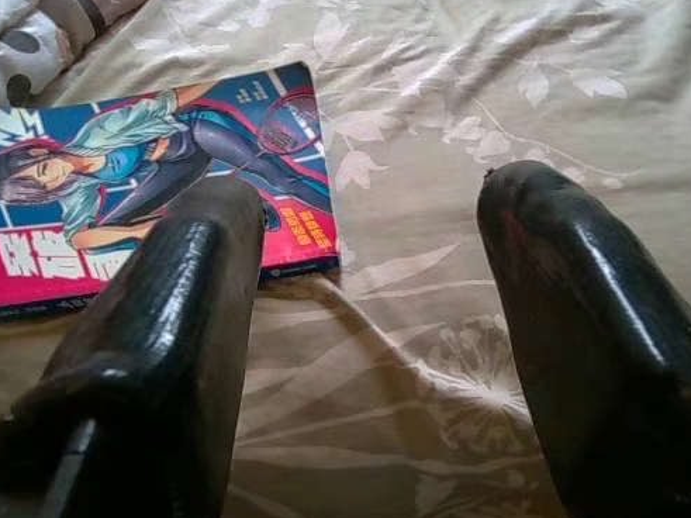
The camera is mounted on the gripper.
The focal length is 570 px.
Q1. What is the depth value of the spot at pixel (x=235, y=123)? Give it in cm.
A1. 35.4 centimetres

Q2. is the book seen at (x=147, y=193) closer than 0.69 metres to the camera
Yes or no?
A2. Yes

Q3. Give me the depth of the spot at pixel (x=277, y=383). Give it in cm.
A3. 29.0 centimetres

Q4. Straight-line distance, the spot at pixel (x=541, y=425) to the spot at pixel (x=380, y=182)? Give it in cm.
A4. 26.3 centimetres

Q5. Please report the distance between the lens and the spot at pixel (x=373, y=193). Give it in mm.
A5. 331 millimetres

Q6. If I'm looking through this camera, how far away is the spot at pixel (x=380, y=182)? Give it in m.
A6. 0.335 metres

